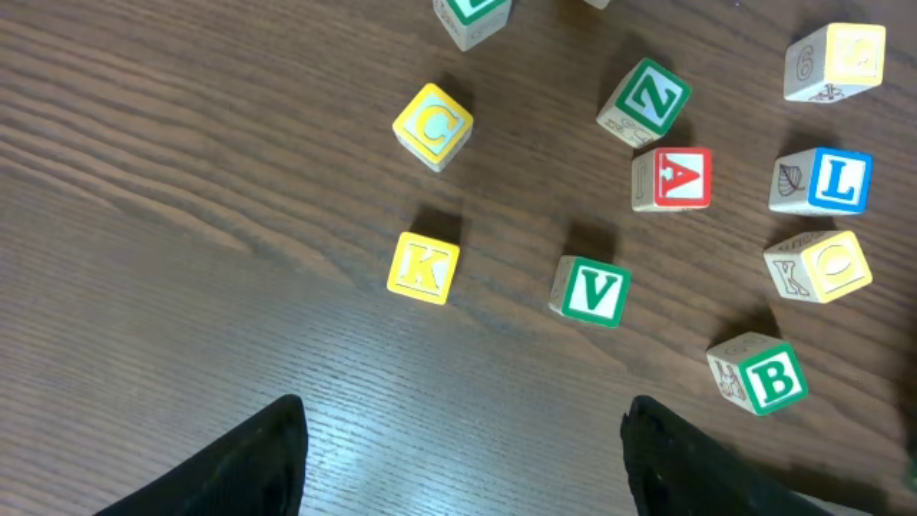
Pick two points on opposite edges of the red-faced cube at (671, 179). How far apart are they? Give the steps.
Physical span ≈ 3.0 cm
Opposite edges: (671, 148), (671, 209)
Span in pixels = 209 − 148 = 61 px
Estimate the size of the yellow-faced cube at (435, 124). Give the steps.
Physical span ≈ 3.2 cm
Opposite edges: (413, 152), (455, 101)
Span in pixels = √((455 − 413)² + (152 − 101)²) = 66 px
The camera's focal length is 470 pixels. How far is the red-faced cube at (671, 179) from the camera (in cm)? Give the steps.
Depth = focal length × physical span ÷ span in pixels = 470 × 3.0 ÷ 61 = 23.1 cm
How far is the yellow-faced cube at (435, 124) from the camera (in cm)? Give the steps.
Depth = focal length × physical span ÷ span in pixels = 470 × 3.2 ÷ 66 = 22.8 cm
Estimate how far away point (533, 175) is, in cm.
25.8
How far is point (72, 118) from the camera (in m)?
0.250
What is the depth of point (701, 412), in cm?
26.3
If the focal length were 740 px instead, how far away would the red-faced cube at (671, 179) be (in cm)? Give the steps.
Depth = focal length × physical span ÷ span in pixels = 740 × 3.0 ÷ 61 = 36.4 cm
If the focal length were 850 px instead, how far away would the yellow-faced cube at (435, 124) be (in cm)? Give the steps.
Depth = focal length × physical span ÷ span in pixels = 850 × 3.2 ÷ 66 = 41.2 cm
